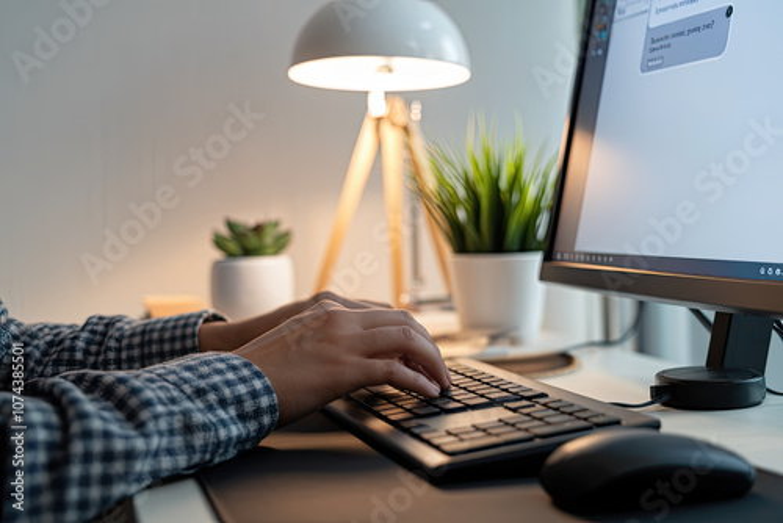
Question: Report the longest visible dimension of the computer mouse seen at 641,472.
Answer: 13 cm

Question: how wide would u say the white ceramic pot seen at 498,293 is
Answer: 13 cm

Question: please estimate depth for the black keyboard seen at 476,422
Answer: 82 cm

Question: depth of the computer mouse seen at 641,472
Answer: 69 cm

